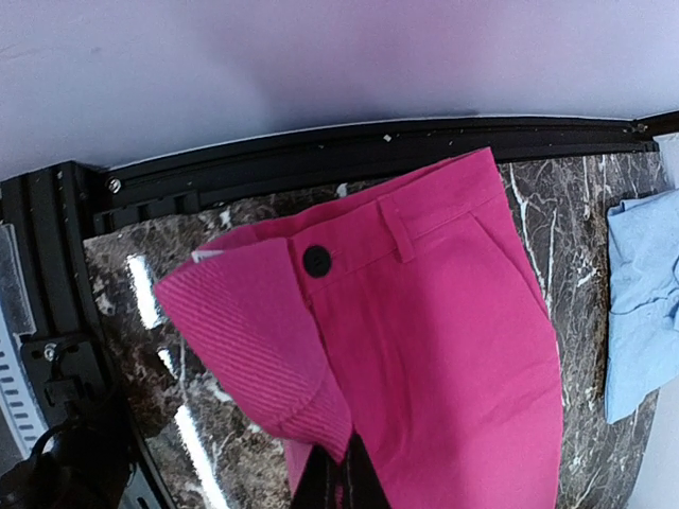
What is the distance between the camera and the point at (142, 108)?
0.168 meters

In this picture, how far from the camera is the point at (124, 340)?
0.228 meters

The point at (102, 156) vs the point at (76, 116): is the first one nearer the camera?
No

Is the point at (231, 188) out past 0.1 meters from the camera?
Yes

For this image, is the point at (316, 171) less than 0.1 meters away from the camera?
No

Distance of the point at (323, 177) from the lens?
0.262 meters

